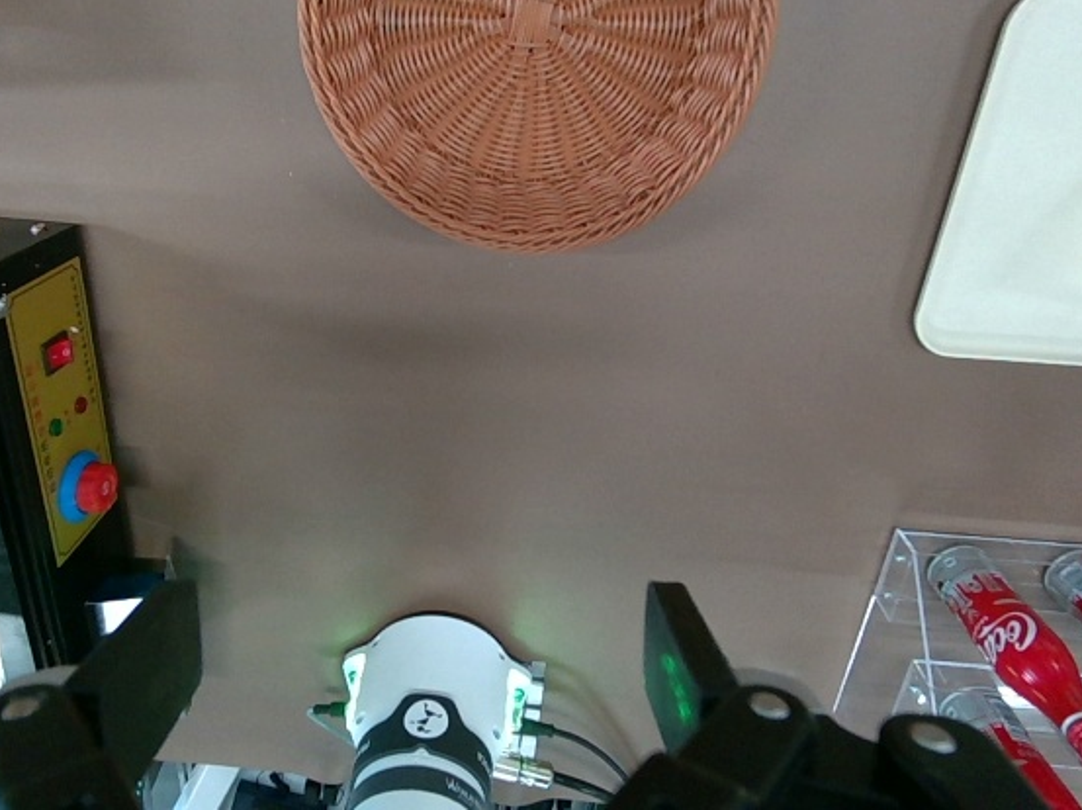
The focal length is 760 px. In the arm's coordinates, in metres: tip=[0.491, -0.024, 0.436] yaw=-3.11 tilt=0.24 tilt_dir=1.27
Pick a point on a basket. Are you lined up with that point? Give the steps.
Basket: pixel (539, 45)
Spot straight below the gripper: (508, 207)
Gap right in the picture ~ 0.020 m
Gap up in the picture ~ 0.106 m
Picture right, in the arm's axes = (cos(yaw), sin(yaw)) = (cos(-3.11), sin(-3.11)) = (-1.000, -0.032)
Picture up, in the arm's axes = (-sin(yaw), cos(yaw)) = (0.032, -1.000)
Move = gap right * picture right + gap up * picture up = 0.020 * (-1.000, -0.032) + 0.106 * (0.032, -1.000) = (-0.017, -0.107) m
Goal = tip + move = (0.491, -0.024) + (-0.017, -0.107) = (0.474, -0.131) m
Length of the move = sqrt((-0.017)**2 + (-0.107)**2) = 0.108 m
Lined up (within 0.02 m)? 0.108 >= 0.02, so no
